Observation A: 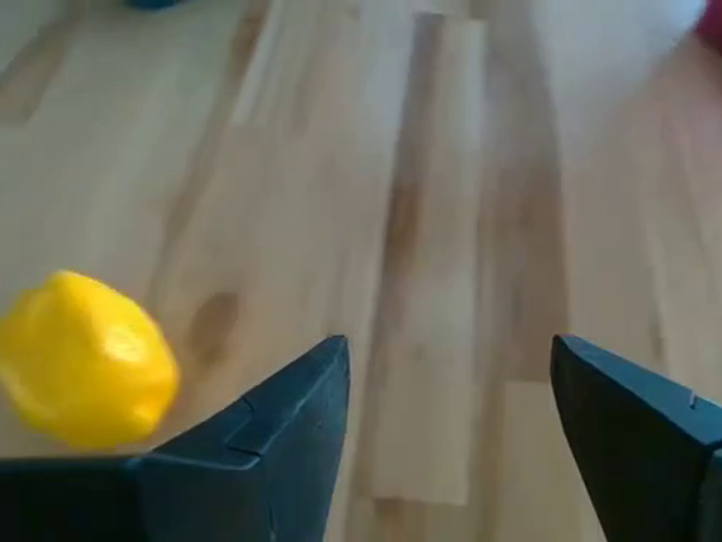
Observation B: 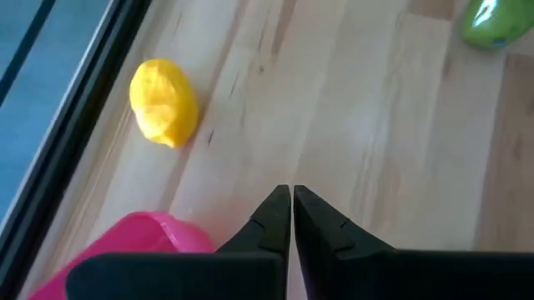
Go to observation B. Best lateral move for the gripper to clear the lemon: right.
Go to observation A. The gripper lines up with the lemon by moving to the left.
